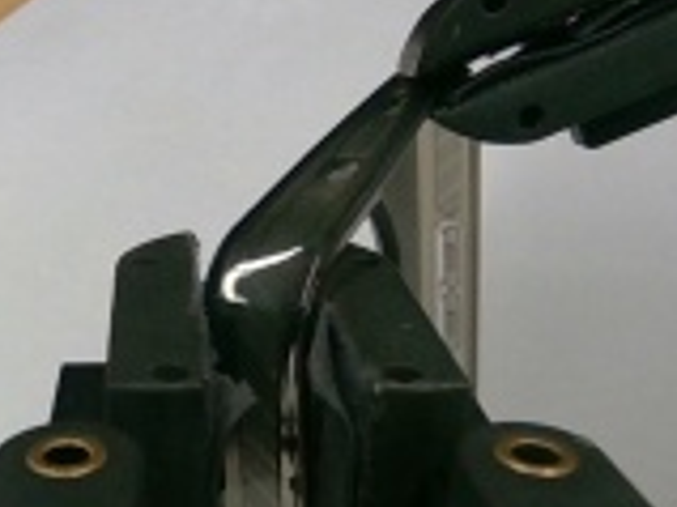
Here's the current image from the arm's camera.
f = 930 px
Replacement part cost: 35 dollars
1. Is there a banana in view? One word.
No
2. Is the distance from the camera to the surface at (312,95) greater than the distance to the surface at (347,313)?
yes
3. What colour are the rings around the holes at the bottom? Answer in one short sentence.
The rings are a brassy gold colour.
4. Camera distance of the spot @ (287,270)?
The spot @ (287,270) sits about 99 millimeters away.
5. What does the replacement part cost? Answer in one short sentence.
The replacement part costs 35 dollars.
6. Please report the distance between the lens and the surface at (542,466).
Roughly 79 millimeters.
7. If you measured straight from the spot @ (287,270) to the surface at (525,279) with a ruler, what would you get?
About 263 millimeters, straight-line.
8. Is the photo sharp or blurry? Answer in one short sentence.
The photo is rather blurry.
